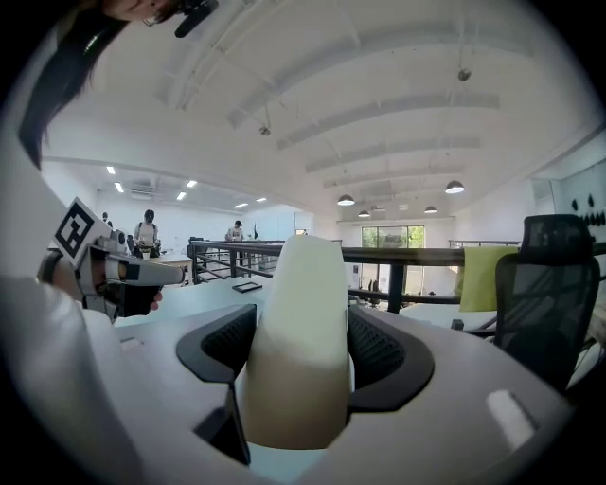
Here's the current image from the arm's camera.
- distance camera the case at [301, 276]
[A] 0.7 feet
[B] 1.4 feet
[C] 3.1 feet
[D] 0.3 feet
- D
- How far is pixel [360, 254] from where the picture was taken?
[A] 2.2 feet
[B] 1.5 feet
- A
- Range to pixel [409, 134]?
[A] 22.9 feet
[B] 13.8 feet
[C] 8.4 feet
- C
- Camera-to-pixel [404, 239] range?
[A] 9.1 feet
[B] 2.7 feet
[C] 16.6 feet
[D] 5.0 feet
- C
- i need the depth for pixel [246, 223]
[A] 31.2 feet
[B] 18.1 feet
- B
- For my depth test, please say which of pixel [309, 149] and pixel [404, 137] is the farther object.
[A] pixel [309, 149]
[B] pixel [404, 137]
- A
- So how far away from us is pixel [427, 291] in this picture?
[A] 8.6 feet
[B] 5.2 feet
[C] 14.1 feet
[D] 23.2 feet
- C
